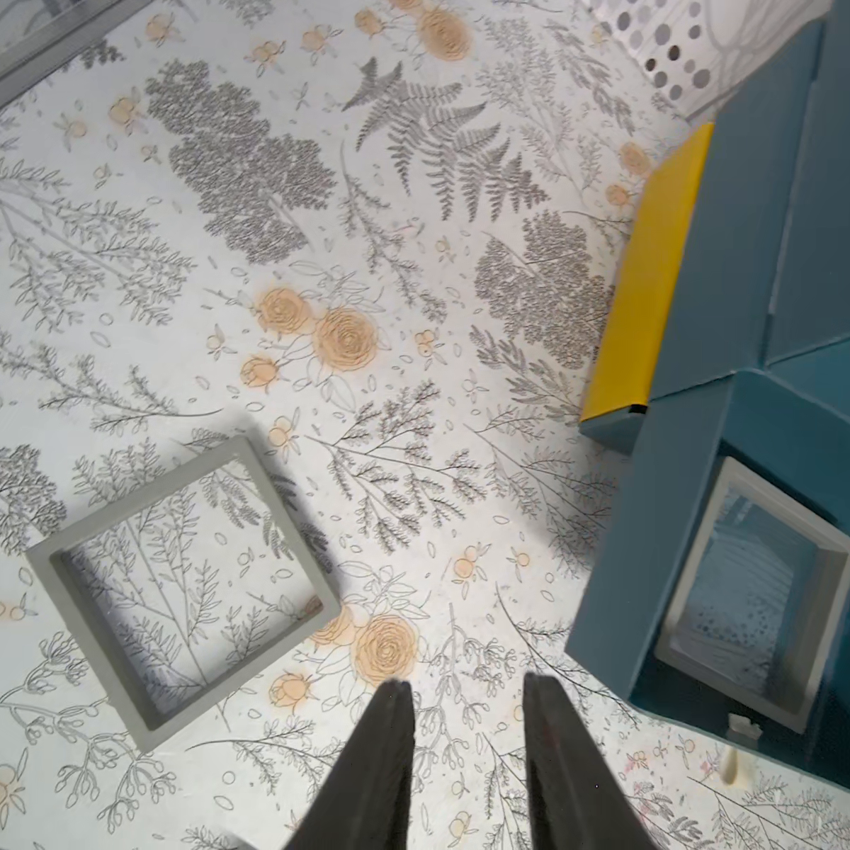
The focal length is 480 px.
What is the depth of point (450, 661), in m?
0.30
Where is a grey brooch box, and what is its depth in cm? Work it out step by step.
Position in the image: (152, 724)
Edge pixels: (132, 492), (243, 683)
Size in the image = √((243 - 132)² + (683 - 492)²) = 221 px
Physical size ≈ 11.1 cm
Distance from the camera = focal length · physical size / size in the image = 480 · 11.1 / 221 = 24.1 cm
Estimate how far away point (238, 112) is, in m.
0.31
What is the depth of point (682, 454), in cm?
22.8
